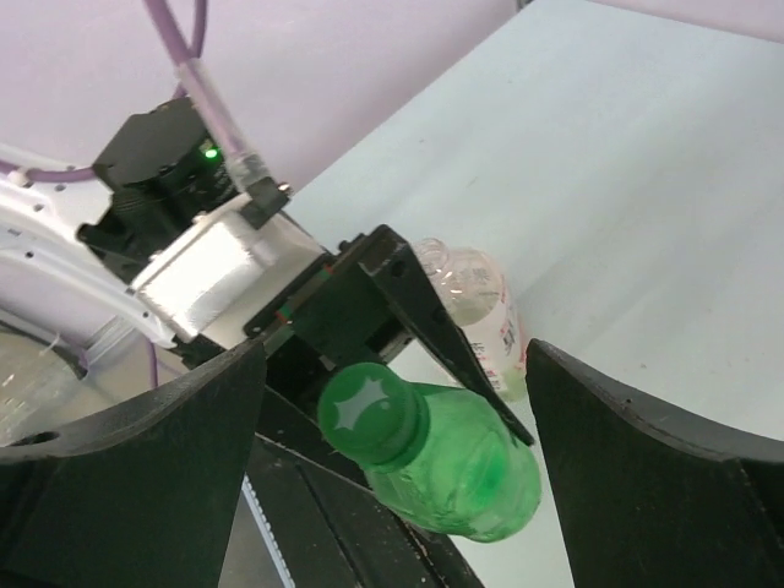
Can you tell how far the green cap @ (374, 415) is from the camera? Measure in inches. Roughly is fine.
6 in from the camera.

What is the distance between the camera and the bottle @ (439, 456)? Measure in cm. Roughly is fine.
I'd say 17 cm.

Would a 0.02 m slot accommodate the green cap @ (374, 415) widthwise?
No

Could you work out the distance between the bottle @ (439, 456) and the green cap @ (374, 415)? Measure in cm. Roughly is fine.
Looks like 4 cm.

